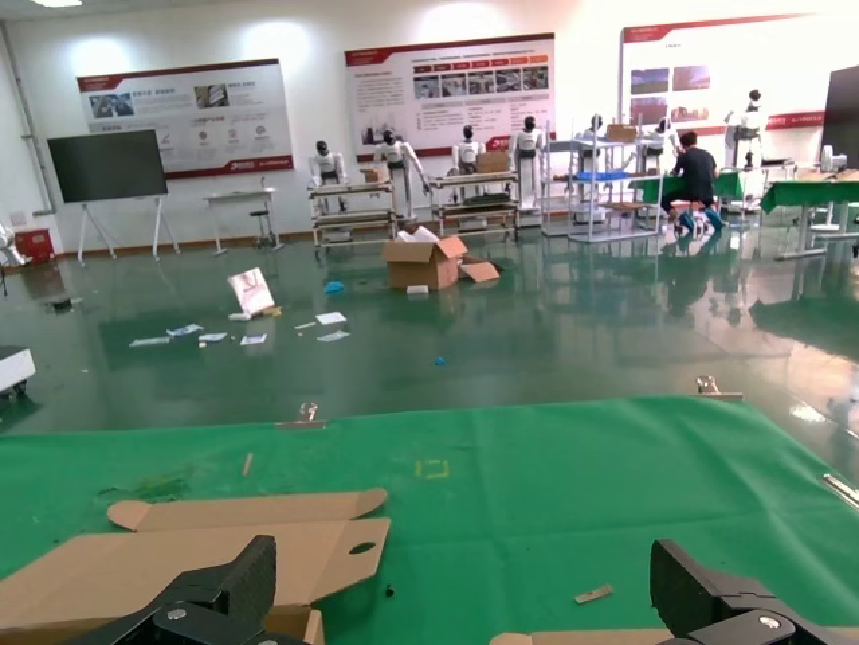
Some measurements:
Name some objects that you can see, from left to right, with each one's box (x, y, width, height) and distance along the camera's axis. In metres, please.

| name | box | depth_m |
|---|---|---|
| brown cardboard box | [0, 489, 389, 156] | 0.485 |
| red box | [15, 228, 40, 37] | 6.299 |
| black television screen | [48, 130, 120, 73] | 6.393 |
| wall poster board | [78, 59, 216, 120] | 6.591 |
| humanoid robot | [309, 141, 39, 73] | 6.722 |
| wall poster board | [345, 34, 209, 126] | 6.733 |
| brown cardboard box | [361, 168, 22, 15] | 6.219 |
| humanoid robot | [374, 130, 56, 89] | 6.687 |
| brown cardboard box | [383, 236, 84, 54] | 4.159 |
| humanoid robot | [452, 125, 34, 77] | 6.776 |
| brown cardboard box | [476, 152, 34, 21] | 6.642 |
| humanoid robot | [509, 116, 35, 94] | 6.531 |
| brown cardboard box | [607, 124, 31, 18] | 5.961 |
| wall poster board | [620, 15, 239, 119] | 6.299 |
| humanoid robot | [643, 117, 37, 56] | 6.305 |
| humanoid robot | [725, 90, 43, 79] | 6.281 |

